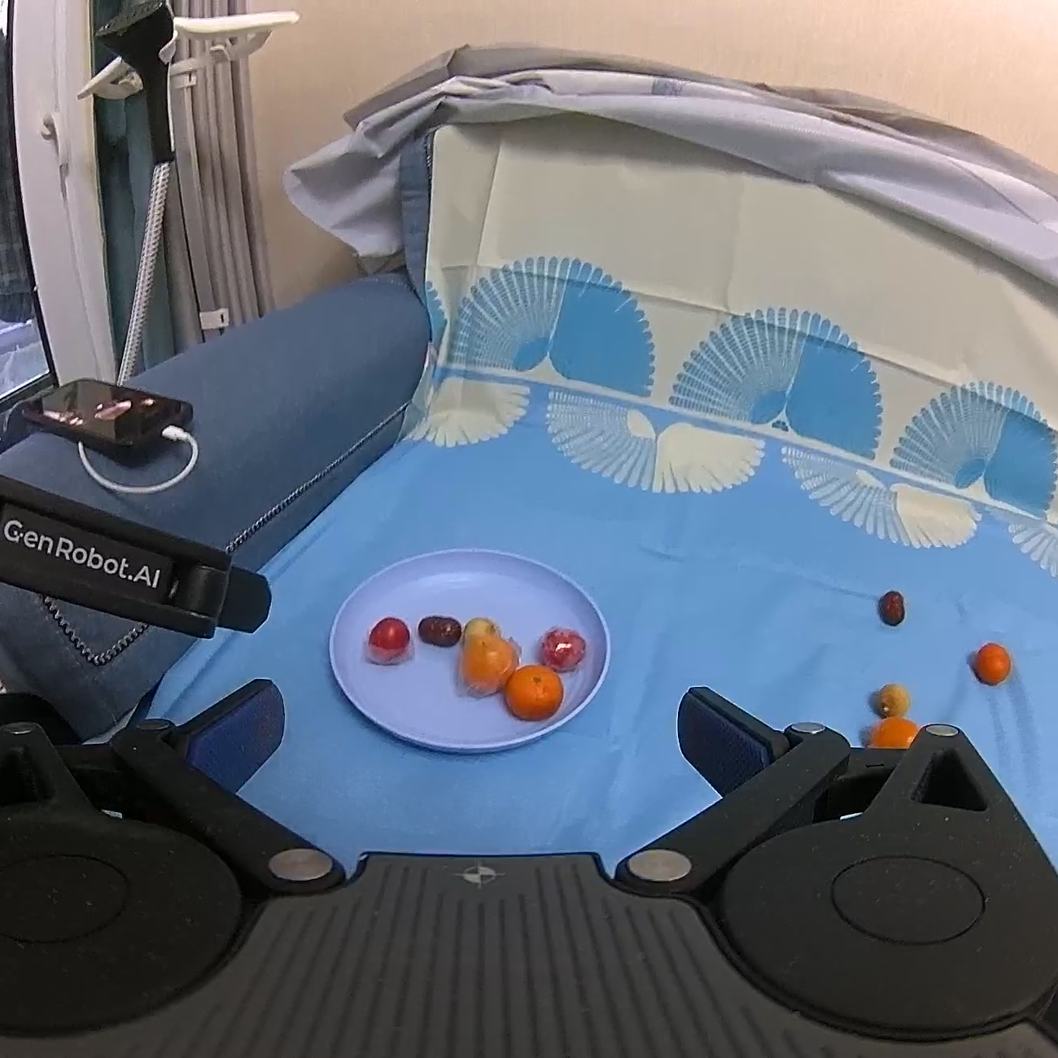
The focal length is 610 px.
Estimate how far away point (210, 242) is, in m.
0.90
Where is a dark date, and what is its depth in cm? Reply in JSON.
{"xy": [891, 606], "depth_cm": 45.1}
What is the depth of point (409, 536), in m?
0.57
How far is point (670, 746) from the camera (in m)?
0.37
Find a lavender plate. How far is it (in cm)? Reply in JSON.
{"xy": [405, 582], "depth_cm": 49.1}
